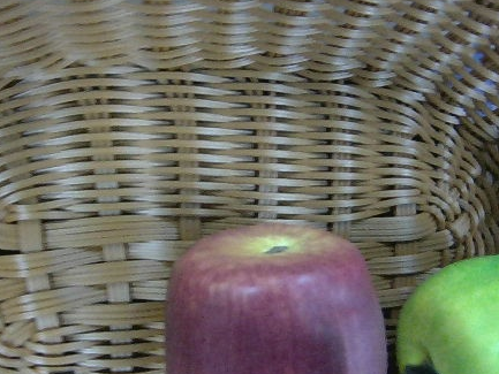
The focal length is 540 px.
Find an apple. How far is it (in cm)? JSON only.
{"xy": [278, 342], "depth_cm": 16.3}
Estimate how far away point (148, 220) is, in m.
0.218
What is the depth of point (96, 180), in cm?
21.2
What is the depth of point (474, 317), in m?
0.189
